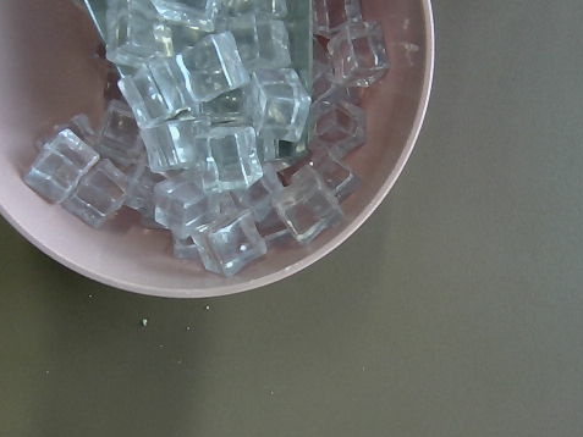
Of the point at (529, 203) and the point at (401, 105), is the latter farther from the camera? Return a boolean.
false
